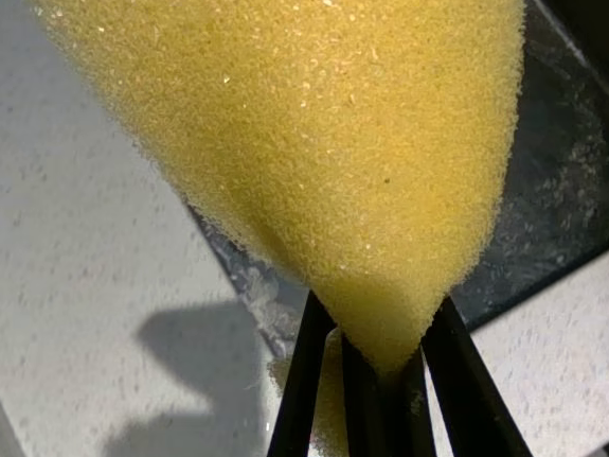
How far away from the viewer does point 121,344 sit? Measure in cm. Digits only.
41.5
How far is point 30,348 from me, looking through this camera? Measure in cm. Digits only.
41.6
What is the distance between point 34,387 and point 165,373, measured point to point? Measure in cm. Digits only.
8.0
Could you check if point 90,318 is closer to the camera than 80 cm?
yep
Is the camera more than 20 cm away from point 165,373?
yep
